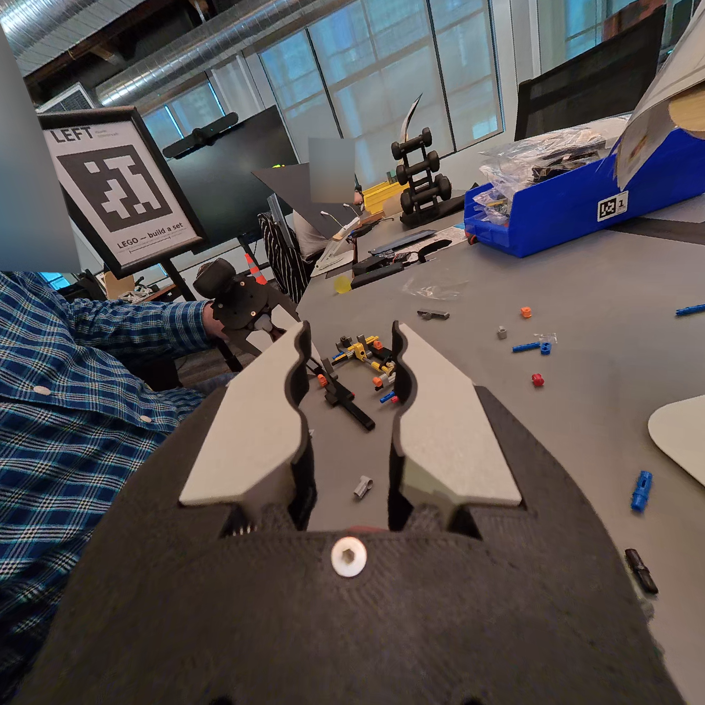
Which of these two is further from the camera: the point at (555, 470), the point at (211, 29)?
Answer: the point at (211, 29)
How far is the point at (555, 470) from the point at (611, 54)?
Answer: 59.1 inches
Calculate the distance from the point at (319, 414) to the point at (698, 32).
Answer: 14.3 inches
Tell me: the point at (384, 659) or the point at (611, 54), which is nearer the camera?
Answer: the point at (384, 659)
Tell me the distance between the camera and the point at (319, 414).
Answer: 12.8 inches
The point at (280, 72) to the point at (384, 659), how far?
Answer: 218.0 inches
Compared with the point at (280, 72), is the point at (698, 32) closer to the camera?
Answer: yes
